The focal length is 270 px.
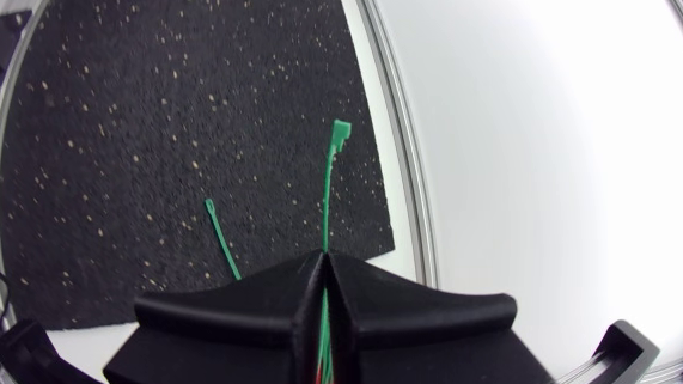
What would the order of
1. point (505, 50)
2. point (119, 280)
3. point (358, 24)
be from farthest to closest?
point (358, 24)
point (505, 50)
point (119, 280)

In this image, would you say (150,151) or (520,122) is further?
(520,122)

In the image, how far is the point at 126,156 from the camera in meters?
0.22

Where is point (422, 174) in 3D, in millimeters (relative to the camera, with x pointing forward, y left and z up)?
(560, -173, 37)

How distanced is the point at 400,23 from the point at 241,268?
64.1 centimetres

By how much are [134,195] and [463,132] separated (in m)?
0.56

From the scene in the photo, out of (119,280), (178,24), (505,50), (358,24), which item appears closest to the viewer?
(119,280)

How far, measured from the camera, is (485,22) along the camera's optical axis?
426mm

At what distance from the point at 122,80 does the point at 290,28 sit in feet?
0.97

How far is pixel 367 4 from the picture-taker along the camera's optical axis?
0.58m

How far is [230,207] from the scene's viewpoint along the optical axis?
301mm

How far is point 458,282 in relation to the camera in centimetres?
53.1

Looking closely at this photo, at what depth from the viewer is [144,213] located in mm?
230

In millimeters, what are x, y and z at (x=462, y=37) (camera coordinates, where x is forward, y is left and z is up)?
(472, -263, 326)

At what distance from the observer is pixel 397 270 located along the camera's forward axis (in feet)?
1.68

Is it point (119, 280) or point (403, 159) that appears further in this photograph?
point (403, 159)

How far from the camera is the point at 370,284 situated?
0.06 metres

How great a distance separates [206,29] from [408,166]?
1.503ft

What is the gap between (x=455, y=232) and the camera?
1.760 feet

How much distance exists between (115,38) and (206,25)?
138 mm

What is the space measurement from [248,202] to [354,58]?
0.38 metres

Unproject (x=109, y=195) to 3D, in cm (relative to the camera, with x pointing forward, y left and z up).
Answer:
(20.4, 23.7, -0.6)

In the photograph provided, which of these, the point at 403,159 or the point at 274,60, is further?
the point at 403,159
